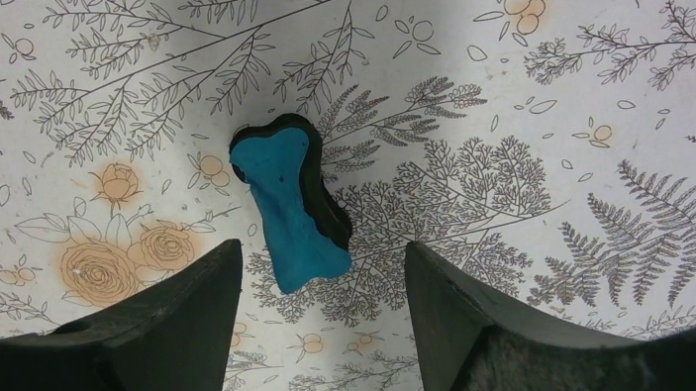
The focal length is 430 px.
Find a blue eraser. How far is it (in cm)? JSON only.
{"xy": [307, 224], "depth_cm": 17.9}
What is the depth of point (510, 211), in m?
0.20
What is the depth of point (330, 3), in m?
0.16
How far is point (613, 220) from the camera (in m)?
0.21
